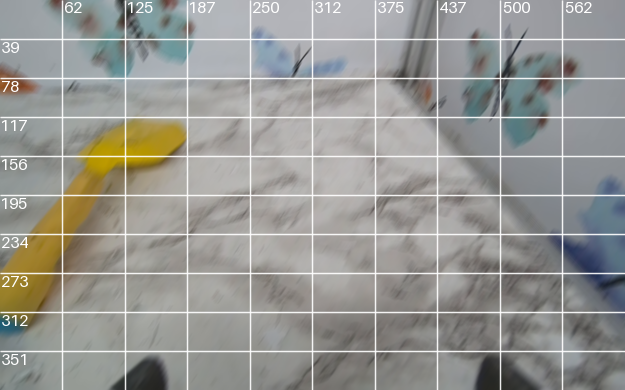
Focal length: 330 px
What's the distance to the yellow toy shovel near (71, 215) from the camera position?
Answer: 21.1 centimeters
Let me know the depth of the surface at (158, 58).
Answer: 40.4 centimeters
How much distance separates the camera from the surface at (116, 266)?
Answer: 21.5 centimeters
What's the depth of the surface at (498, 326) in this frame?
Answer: 20.8 centimeters
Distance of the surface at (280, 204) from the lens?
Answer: 26.7 centimeters
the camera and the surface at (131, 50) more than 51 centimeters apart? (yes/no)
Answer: No
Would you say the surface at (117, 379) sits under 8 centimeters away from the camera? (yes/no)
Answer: No
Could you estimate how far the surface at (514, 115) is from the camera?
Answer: 35.5 centimeters
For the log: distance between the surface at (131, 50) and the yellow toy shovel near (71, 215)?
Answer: 26.0 centimeters
